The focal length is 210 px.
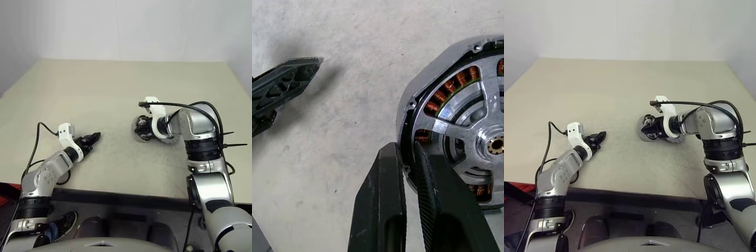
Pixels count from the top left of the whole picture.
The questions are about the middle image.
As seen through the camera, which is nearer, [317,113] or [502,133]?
[502,133]

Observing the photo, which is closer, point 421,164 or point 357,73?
point 421,164

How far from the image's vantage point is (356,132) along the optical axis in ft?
0.663

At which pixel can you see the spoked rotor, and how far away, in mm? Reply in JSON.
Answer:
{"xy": [501, 142], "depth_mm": 89}

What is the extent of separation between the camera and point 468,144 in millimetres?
90

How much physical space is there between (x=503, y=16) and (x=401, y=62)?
3.34 inches

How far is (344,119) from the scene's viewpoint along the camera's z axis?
0.211 metres

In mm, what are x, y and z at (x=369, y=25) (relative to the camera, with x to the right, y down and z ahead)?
(-9, -103, 213)

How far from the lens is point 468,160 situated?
0.298 ft

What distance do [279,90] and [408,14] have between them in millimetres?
141

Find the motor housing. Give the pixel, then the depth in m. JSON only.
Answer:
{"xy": [477, 120], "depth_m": 0.088}

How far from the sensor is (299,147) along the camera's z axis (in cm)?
23.4

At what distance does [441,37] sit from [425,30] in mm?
16

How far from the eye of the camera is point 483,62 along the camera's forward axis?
0.081 metres

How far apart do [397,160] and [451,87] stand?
39mm

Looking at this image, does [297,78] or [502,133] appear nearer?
[502,133]

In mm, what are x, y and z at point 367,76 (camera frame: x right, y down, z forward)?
(-10, -49, 204)

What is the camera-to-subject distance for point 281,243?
0.226 m

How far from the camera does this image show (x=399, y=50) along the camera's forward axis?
19.2 centimetres
